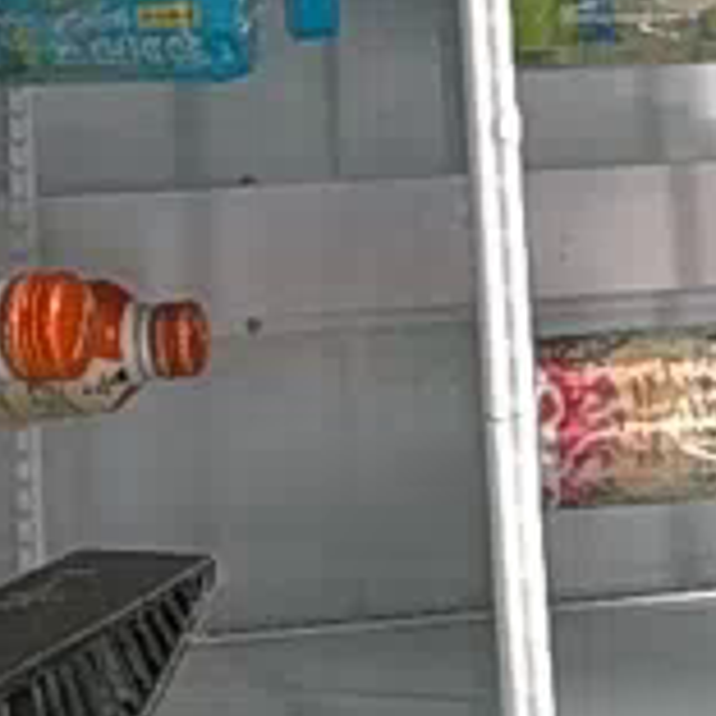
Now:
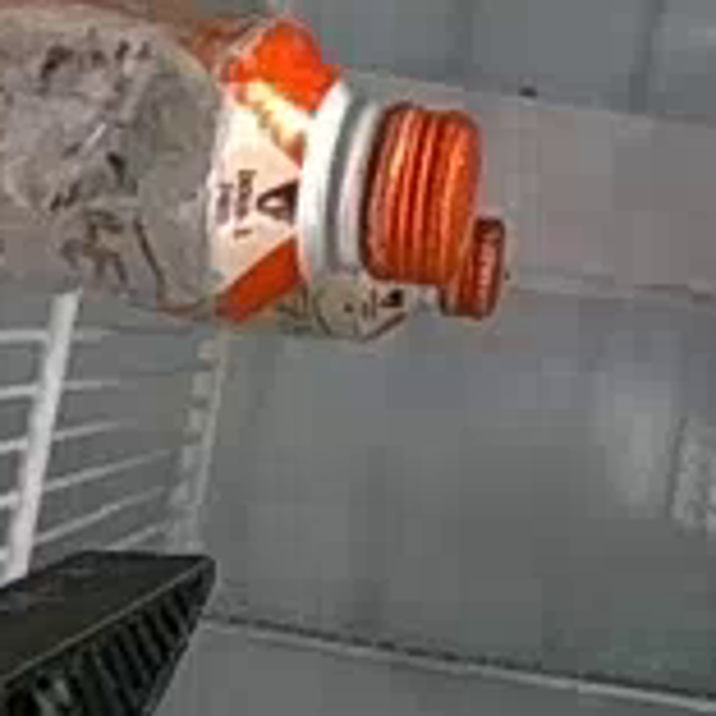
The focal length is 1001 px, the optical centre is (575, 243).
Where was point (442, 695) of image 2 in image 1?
[257, 655]
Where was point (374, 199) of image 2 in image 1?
[6, 339]
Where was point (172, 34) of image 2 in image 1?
out of view
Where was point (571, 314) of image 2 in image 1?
[316, 345]
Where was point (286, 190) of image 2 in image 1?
out of view
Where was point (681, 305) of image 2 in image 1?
[396, 320]
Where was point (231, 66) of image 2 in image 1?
out of view
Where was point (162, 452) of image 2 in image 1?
out of view
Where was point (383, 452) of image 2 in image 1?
[190, 486]
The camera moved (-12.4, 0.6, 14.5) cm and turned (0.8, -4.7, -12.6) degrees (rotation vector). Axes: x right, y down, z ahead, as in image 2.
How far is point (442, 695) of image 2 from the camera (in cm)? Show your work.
In image 1: (257, 655)
Lens distortion: small
Corrected for the turn = (257, 655) rotated by (-0.8, 4.7, 12.6) degrees = (262, 592)
Parallax in x = 262 - 442 = -180 px
Pixels from centre = 262 - 575 = -313 px
Depth = (focal length · move right - pixels from centre · move ahead) / parallax = (1001 · (-12.4) - (-313) · 14.5) / (-180) = (-12412.4 - (-4538.5)) / (-180) = -7873.9 / (-180) = 43.7 cm
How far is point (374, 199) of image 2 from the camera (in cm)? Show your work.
In image 1: (6, 339)
Lens distortion: small
Corrected for the turn = (6, 339) rotated by (-0.8, 4.7, 12.6) degrees = (101, 236)
Parallax in x = 101 - 374 = -273 px
Pixels from centre = 101 - 575 = -474 px
Depth = (focal length · move right - pixels from centre · move ahead) / parallax = (1001 · (-12.4) - (-474) · 14.5) / (-273) = (-12412.4 - (-6873)) / (-273) = -5539.4 / (-273) = 20.3 cm
